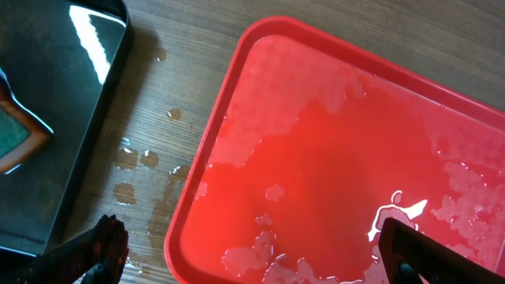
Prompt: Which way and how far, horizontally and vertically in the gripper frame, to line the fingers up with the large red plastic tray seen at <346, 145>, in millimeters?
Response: 106 mm right; 59 mm down

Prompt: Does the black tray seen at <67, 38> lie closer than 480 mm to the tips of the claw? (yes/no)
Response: Yes

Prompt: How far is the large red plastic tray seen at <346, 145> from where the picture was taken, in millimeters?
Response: 292 mm

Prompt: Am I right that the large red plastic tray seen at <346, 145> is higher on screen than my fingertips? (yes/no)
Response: Yes

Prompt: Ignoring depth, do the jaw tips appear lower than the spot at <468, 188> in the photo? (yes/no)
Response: Yes

